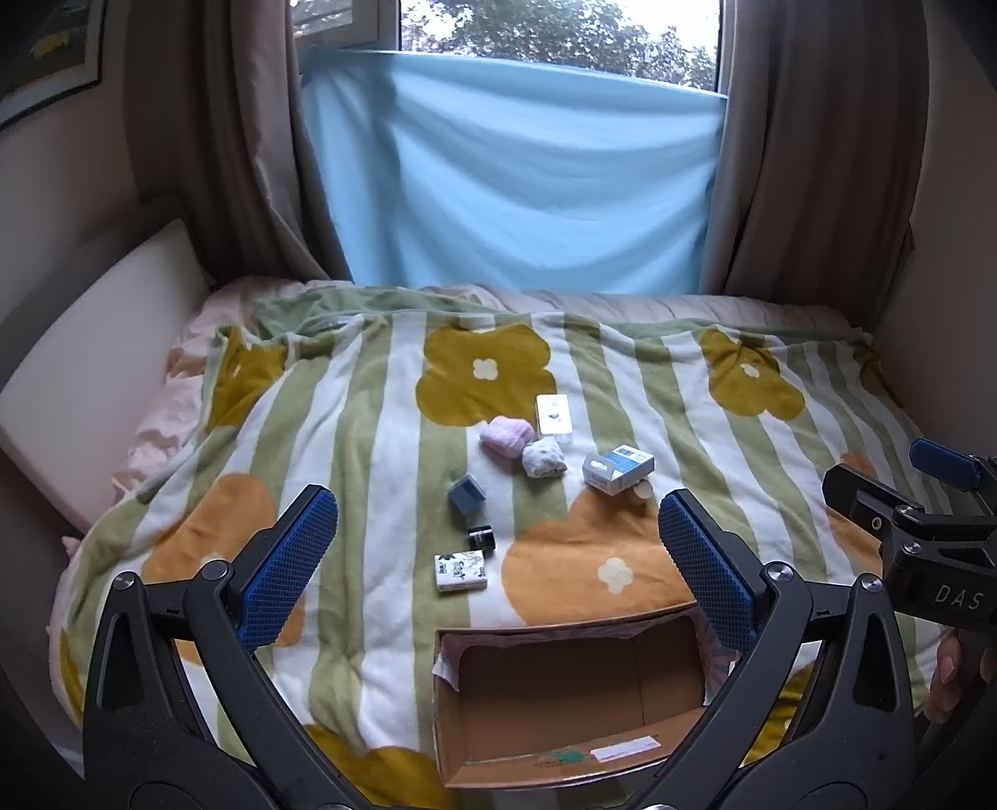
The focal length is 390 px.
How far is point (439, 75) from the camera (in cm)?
69.5
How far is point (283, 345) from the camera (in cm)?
70.9
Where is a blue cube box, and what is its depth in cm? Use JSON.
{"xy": [466, 493], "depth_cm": 52.5}
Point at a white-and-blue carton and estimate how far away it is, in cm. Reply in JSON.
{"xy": [618, 468], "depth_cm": 53.6}
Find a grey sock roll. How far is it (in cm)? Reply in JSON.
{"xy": [544, 458], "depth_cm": 56.6}
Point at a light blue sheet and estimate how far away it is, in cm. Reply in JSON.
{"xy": [511, 174], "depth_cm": 86.4}
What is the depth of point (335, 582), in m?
0.420
